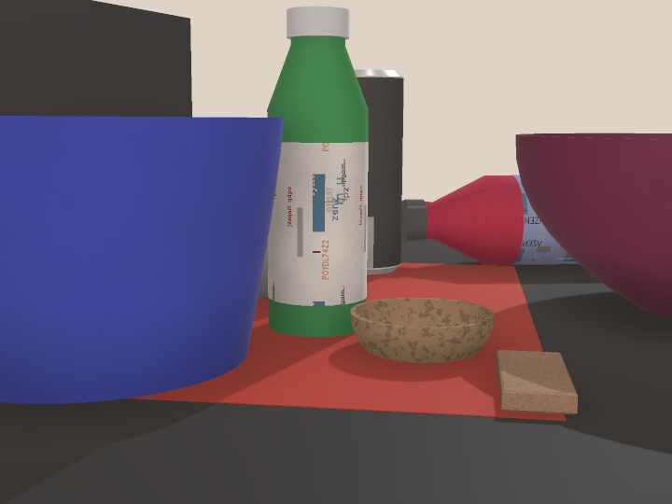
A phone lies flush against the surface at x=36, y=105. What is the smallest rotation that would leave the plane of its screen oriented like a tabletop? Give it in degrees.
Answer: Approximately 90°
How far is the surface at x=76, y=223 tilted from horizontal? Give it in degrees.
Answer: Approximately 81°
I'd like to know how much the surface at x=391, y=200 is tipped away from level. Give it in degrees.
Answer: Approximately 90°
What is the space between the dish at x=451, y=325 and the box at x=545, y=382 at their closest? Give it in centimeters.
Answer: Approximately 1.2cm
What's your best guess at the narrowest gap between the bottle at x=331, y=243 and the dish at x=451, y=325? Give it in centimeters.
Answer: Approximately 0.8cm
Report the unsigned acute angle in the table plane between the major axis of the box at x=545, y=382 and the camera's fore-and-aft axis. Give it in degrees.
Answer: Approximately 8°
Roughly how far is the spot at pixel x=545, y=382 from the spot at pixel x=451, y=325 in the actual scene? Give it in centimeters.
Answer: Approximately 10.3cm
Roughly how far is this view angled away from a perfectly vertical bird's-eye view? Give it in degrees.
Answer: Approximately 82°
